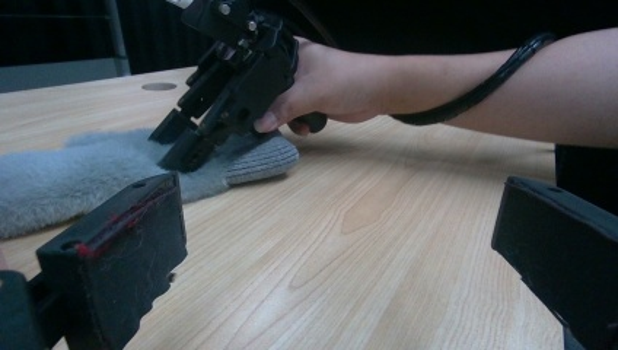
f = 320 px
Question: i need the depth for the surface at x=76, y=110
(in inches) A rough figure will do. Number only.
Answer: 15

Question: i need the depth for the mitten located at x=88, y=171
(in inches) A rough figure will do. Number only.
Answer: 8

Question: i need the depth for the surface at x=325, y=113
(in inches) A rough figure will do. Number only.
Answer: 11

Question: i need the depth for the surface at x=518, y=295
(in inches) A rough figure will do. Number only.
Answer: 7

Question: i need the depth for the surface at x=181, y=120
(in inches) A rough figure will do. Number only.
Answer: 10

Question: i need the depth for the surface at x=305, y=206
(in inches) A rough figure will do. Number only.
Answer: 9

